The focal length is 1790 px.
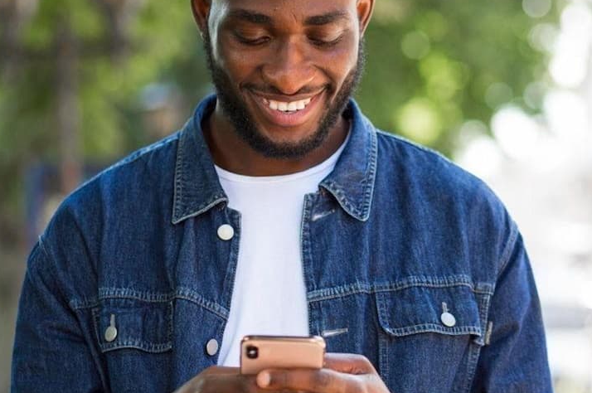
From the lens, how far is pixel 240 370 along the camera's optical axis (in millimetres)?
2356

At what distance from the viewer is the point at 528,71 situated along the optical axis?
2441cm

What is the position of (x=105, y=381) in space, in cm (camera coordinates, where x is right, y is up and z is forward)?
(-30, -29, 279)

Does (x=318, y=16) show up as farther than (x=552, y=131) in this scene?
No

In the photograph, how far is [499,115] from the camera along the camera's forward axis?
987 inches

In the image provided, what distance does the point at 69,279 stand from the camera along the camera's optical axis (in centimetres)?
279

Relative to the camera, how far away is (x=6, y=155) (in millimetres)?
22264

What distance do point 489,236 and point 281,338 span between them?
0.58 metres

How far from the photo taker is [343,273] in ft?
9.04

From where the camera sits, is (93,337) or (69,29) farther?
(69,29)

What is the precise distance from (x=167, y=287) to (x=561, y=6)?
21444 mm

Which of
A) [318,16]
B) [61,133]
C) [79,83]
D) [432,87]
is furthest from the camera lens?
[432,87]

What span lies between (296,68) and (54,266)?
0.50 m

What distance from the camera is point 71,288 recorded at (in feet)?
9.12

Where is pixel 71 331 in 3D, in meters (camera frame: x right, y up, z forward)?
(-0.35, -0.21, 2.77)

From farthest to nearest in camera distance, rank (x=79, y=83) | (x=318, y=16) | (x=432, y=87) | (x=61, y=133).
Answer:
(x=432, y=87)
(x=79, y=83)
(x=61, y=133)
(x=318, y=16)

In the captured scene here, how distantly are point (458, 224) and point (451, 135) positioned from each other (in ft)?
73.9

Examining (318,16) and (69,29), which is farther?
(69,29)

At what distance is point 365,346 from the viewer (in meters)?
2.74

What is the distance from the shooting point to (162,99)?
19.6 m

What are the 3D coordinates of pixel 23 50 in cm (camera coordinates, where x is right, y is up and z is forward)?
(-211, 114, 1398)

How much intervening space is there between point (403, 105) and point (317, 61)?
2001cm

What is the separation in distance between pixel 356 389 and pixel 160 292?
518 mm
